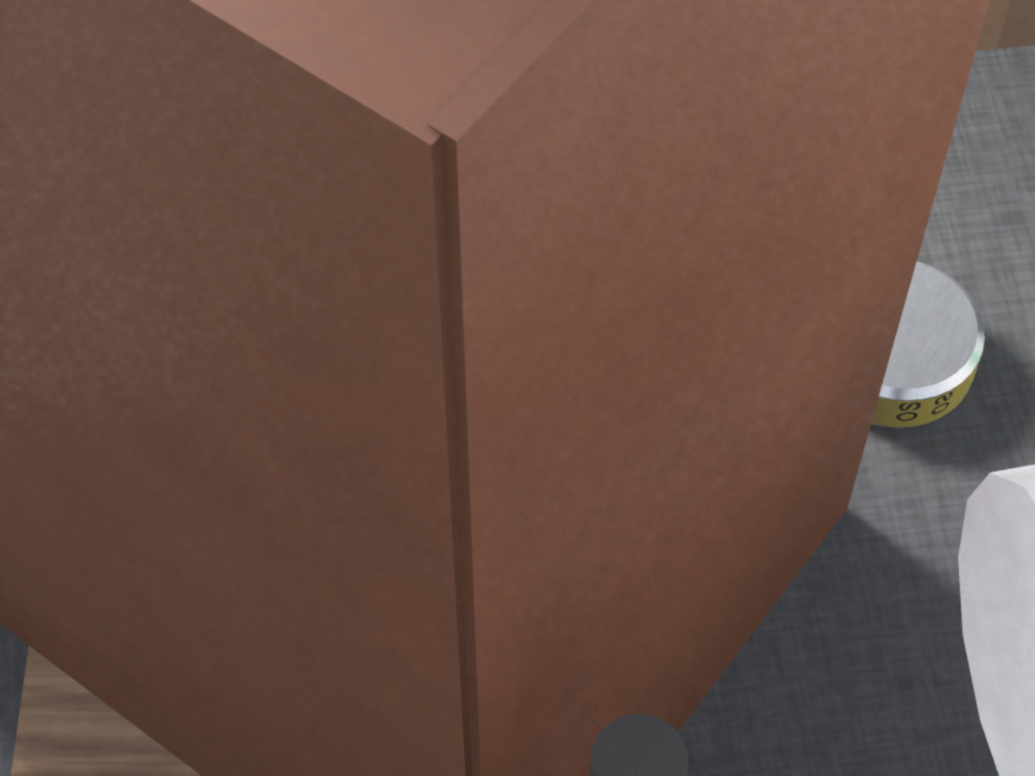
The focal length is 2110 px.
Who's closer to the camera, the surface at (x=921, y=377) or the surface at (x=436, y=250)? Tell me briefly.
Closer: the surface at (x=436, y=250)
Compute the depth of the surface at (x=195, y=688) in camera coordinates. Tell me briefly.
33.6 inches or so.
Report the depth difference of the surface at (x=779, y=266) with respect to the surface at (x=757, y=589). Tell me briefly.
Looks like -10.7 inches.
